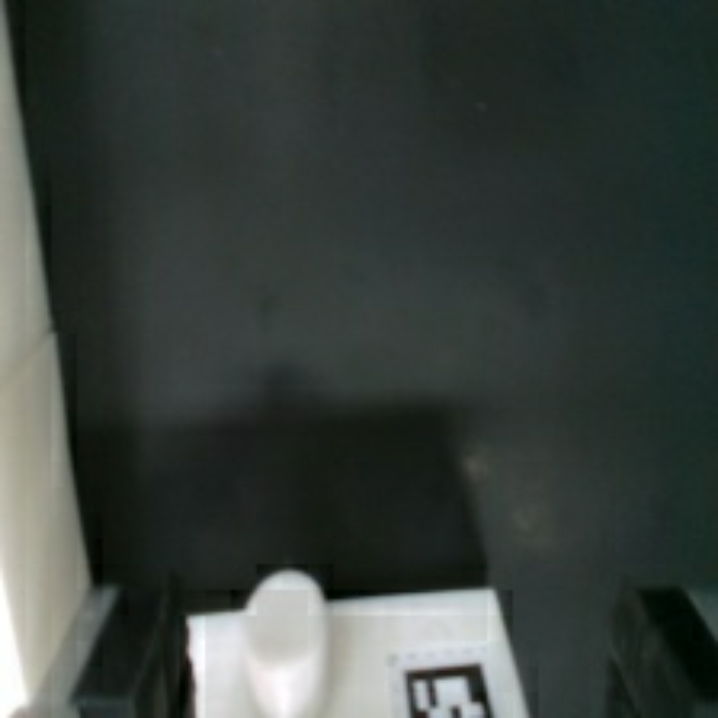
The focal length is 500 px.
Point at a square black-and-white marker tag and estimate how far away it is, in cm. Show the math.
Position in the image: (450, 681)
Edge pixels: (392, 682), (482, 682)
Size in pixels = 482 - 392 = 90 px
True size ~ 2.3 cm
Depth = focal length * true size / size in pixels = 500 * 2.3 / 90 = 12.8 cm
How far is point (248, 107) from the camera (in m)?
0.12
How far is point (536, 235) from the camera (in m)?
0.13
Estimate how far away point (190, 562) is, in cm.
14.2
